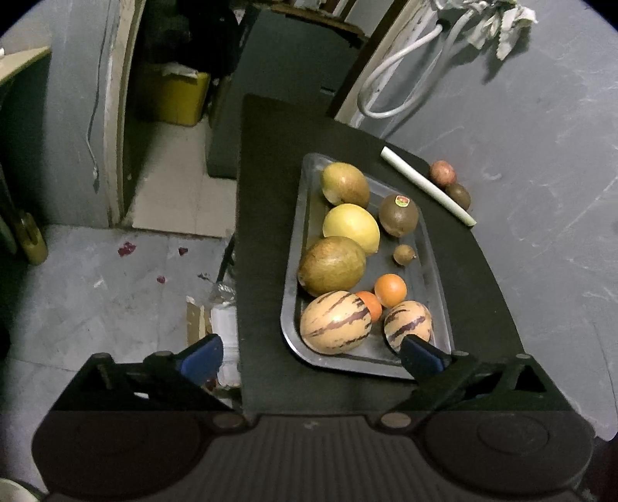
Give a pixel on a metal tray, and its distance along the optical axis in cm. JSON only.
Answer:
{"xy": [435, 280], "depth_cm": 35.0}

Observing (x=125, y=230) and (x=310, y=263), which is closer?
(x=310, y=263)

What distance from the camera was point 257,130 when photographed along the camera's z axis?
39.3 cm

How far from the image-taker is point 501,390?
6.7 cm

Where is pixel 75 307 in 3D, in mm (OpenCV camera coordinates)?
(-834, 143, 732)

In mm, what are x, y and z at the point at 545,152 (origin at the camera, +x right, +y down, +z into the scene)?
(441, -217, 378)

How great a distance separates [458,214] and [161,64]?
5.224 ft

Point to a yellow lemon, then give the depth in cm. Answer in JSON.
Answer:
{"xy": [350, 228], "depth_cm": 27.3}

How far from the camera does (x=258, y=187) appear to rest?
0.32 m

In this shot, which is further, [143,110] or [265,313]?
[143,110]

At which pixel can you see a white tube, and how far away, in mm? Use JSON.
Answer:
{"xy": [429, 189], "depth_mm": 515}

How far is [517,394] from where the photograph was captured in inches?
2.44

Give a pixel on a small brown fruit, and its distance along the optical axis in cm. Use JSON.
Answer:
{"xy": [404, 254], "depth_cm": 33.9}

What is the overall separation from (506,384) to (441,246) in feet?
1.32

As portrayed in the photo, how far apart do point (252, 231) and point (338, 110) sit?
0.74 m

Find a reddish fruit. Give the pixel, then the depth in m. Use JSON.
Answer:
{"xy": [442, 172], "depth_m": 0.558}

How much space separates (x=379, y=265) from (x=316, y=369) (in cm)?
15.9

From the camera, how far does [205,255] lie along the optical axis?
3.589 ft

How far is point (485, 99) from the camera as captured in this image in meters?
0.49

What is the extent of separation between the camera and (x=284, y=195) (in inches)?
13.16

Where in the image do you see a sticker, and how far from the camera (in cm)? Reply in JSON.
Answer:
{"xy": [402, 200], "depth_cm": 36.0}

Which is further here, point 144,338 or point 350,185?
point 144,338

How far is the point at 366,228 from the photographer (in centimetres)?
27.9
